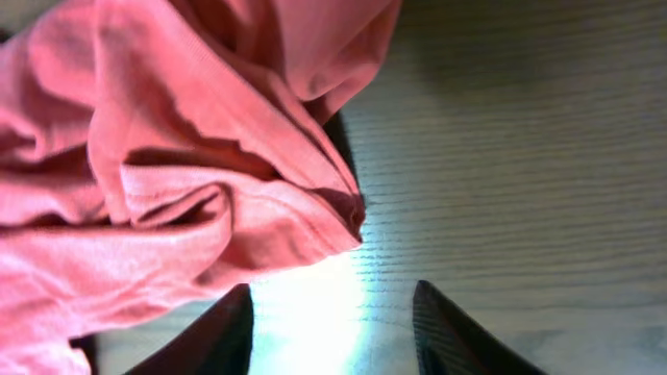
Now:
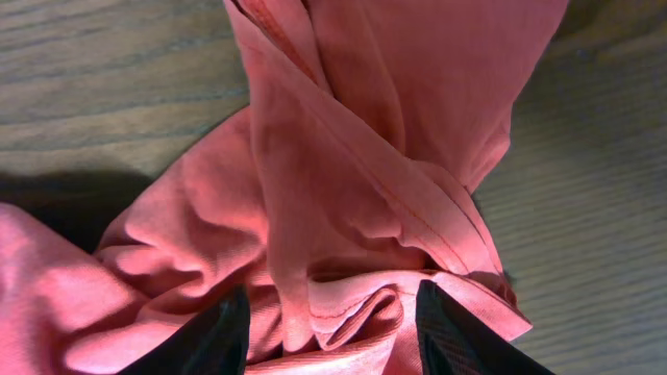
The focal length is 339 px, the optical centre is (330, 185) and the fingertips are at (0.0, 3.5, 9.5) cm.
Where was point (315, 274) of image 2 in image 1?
[130, 158]
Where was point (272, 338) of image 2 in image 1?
[102, 207]
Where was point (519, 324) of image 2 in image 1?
[349, 239]
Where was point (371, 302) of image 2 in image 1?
[196, 193]
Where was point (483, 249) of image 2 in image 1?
[330, 168]
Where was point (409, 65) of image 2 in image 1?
out of view
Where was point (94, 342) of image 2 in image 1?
out of view
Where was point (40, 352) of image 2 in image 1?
out of view
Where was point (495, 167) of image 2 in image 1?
[363, 90]
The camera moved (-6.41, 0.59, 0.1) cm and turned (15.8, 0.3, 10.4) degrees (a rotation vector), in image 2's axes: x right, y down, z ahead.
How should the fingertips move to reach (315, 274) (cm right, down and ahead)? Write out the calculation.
In image 1: (130, 158)
Lens distortion: small
Corrected for the turn = (130, 158) rotated by (-15.8, -0.3, -10.4) degrees = (128, 290)
Shift in x = 128 − 315 = -187 px
Pixels from centre = 128 − 330 = -202 px
Depth = (focal length × move right − pixels from centre × move ahead) ÷ shift = (339 × (-6.41) − (-202) × 0.1) ÷ (-187) = (-2172.99 − (-20.2)) ÷ (-187) = -2152.79 ÷ (-187) = 11.5 cm
Right of the camera = (x − centre x) × depth ÷ focal length = (315 − 330) × 11.5 ÷ 339 = -0.5 cm
Down from the camera = (y − centre y) × depth ÷ focal length = (274 − 185) × 11.5 ÷ 339 = 3.0 cm
From the fingertips = (right, down, depth) − fingertips = (-0.5, 3.0, 11.5) − (0.0, 3.5, 9.5) = (-0.5, -0.5, 2.0) cm
If I closed now, would that point be between the fingertips? no
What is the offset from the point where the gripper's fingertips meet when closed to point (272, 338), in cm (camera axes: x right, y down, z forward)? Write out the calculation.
In image 1: (102, 207)
Lens distortion: small
Corrected for the turn = (102, 207) rotated by (-15.8, -0.3, -10.4) degrees = (99, 351)
Shift in x = 99 − 272 = -173 px
Pixels from centre = 99 − 330 = -231 px
Depth = (focal length × move right − pixels from centre × move ahead) ÷ shift = (339 × (-6.41) − (-231) × 0.1) ÷ (-173) = (-2172.99 − (-23.1)) ÷ (-173) = -2149.89 ÷ (-173) = 12.4 cm
Right of the camera = (x − centre x) × depth ÷ focal length = (272 − 330) × 12.4 ÷ 339 = -2.1 cm
Down from the camera = (y − centre y) × depth ÷ focal length = (338 − 185) × 12.4 ÷ 339 = 5.6 cm
From the fingertips = (right, down, depth) − fingertips = (-2.1, 5.6, 12.4) − (0.0, 3.5, 9.5) = (-2.1, 2.1, 2.9) cm
If I closed now, would that point be between the fingertips? no
